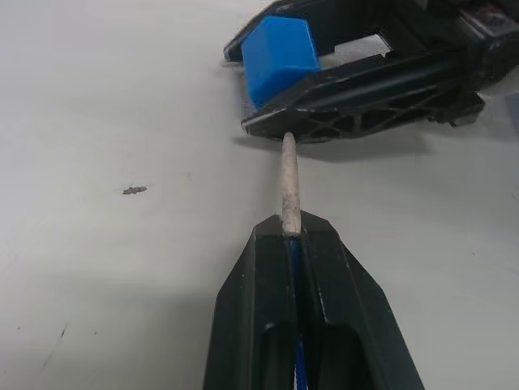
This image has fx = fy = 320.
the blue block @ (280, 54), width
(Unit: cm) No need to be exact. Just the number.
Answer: 3
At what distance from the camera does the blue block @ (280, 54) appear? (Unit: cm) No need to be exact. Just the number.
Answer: 11
